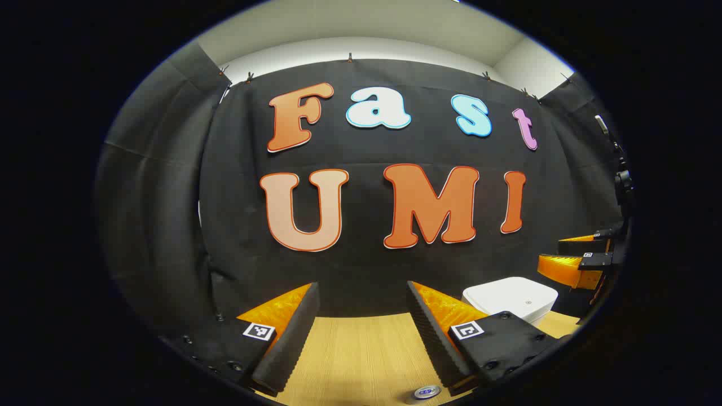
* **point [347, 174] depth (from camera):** 55.2 centimetres
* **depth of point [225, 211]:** 51.6 centimetres
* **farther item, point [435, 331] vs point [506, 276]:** point [506, 276]
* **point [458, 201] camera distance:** 55.3 centimetres
